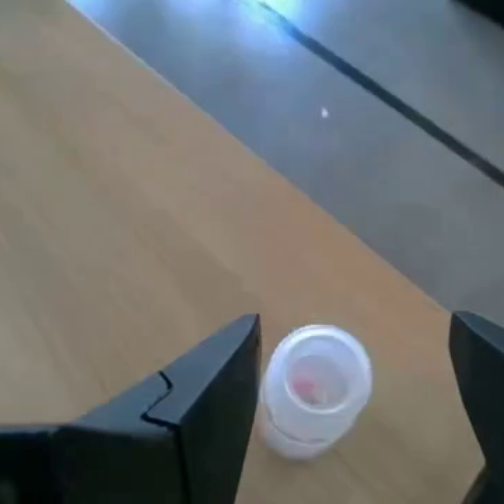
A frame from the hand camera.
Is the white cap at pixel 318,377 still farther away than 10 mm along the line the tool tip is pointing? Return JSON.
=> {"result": true}
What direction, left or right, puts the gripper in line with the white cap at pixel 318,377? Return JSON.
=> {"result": "left"}
